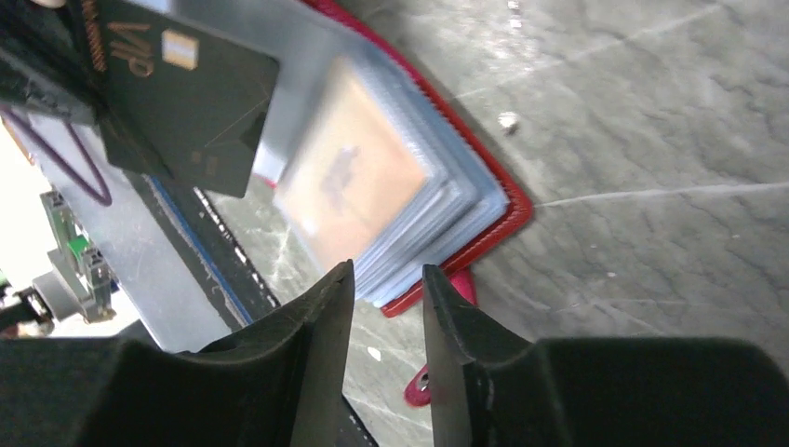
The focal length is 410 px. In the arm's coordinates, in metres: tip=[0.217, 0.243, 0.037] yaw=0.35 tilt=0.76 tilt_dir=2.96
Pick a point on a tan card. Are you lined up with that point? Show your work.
Tan card: pixel (354, 176)
Going straight down, the gripper lands at: (399, 262)
Error right in the image ~ -0.017 m
Error up in the image ~ 0.032 m
Image right, in the arm's axes = (cos(yaw), sin(yaw)) = (cos(0.35), sin(0.35)) = (0.939, 0.343)
Image up, in the arm's axes = (-sin(yaw), cos(yaw)) = (-0.343, 0.939)
Move = error right * image right + error up * image up = -0.017 * (0.939, 0.343) + 0.032 * (-0.343, 0.939) = (-0.027, 0.024) m
Target = tip + move = (0.217, 0.243) + (-0.027, 0.024) = (0.190, 0.267) m
Length of the move = sqrt((-0.027)**2 + 0.024**2) = 0.036 m
Lined up (within 0.02 m)? 0.036 >= 0.02, so no
